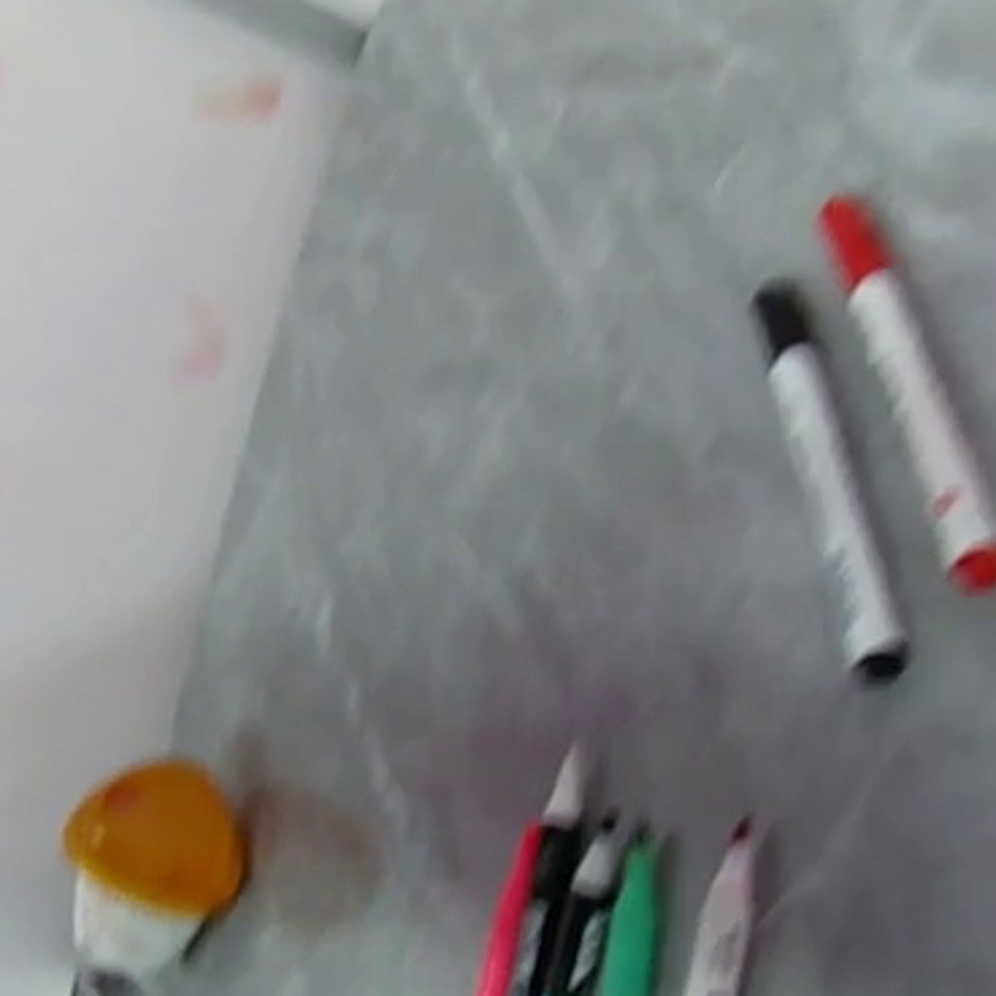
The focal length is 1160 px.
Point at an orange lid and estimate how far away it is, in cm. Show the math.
Location: (155, 834)
Endpoints: (63, 837), (239, 837)
Size in pixels = 239 - 63 = 176 px
Actual size ≈ 9.4 cm
Depth = focal length * actual size / size in pixels = 1160 * 9.4 / 176 = 62.0 cm
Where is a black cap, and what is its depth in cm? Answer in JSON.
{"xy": [778, 307], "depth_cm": 35.7}
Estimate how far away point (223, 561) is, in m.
0.733
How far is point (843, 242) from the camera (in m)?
0.334
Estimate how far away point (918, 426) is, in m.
0.297
